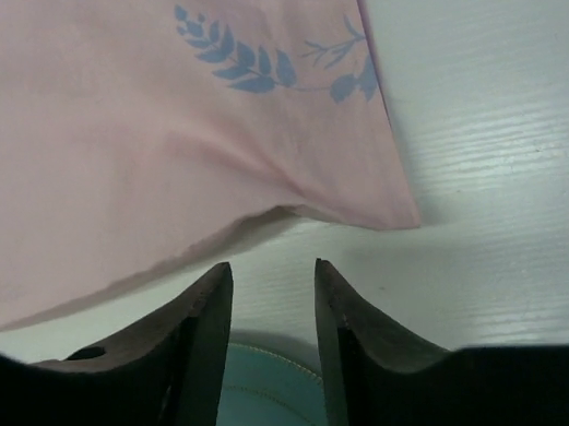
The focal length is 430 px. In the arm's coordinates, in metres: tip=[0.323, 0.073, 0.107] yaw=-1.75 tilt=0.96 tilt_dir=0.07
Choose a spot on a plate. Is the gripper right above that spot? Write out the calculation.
Plate: at (272, 418)
Spot straight below the gripper: (328, 258)
Error right in the picture ≈ -0.032 m
Error up in the picture ≈ -0.084 m
Picture right, in the arm's axes = (cos(yaw), sin(yaw)) = (cos(-1.75), sin(-1.75)) = (-0.178, -0.984)
Picture up, in the arm's axes = (-sin(yaw), cos(yaw)) = (0.984, -0.178)
Move = error right × picture right + error up × picture up = -0.032 × (-0.178, -0.984) + (-0.084) × (0.984, -0.178) = (-0.077, 0.046) m
New position = tip + move = (0.323, 0.073) + (-0.077, 0.046) = (0.246, 0.119) m
Distance to move = √((-0.077)² + 0.046²) = 0.090 m
Lined up (within 0.02 m)? 0.090 ≥ 0.02, so no
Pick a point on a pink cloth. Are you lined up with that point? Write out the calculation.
Pink cloth: at (139, 99)
Spot straight below the gripper: (328, 258)
Error right in the picture ≈ -0.109 m
Error up in the picture ≈ 0.091 m
Picture right, in the arm's axes = (cos(yaw), sin(yaw)) = (cos(-1.75), sin(-1.75)) = (-0.178, -0.984)
Picture up, in the arm's axes = (-sin(yaw), cos(yaw)) = (0.984, -0.178)
Move = error right × picture right + error up × picture up = -0.109 × (-0.178, -0.984) + 0.091 × (0.984, -0.178) = (0.109, 0.091) m
New position = tip + move = (0.323, 0.073) + (0.109, 0.091) = (0.432, 0.164) m
Distance to move = √(0.109² + 0.091²) = 0.142 m
Lined up (within 0.02 m)? 0.142 ≥ 0.02, so no
